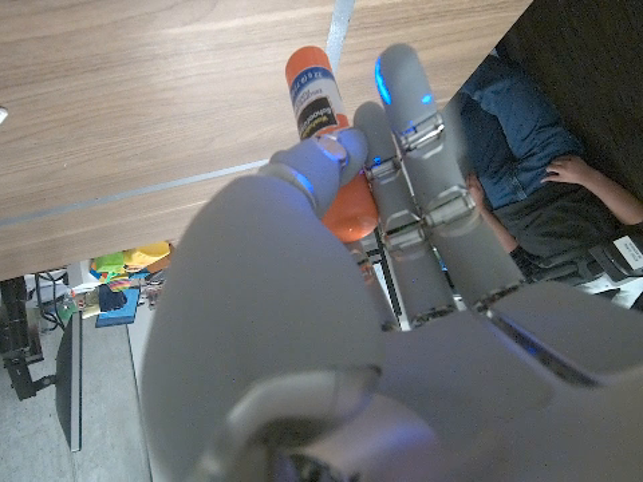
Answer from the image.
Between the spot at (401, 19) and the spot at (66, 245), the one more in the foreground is the spot at (401, 19).
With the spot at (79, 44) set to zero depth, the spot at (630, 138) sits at 0.993 meters.
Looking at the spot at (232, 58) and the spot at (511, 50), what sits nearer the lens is the spot at (232, 58).
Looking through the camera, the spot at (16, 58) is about 0.215 meters away.
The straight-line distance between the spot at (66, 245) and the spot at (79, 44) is 0.476 meters.
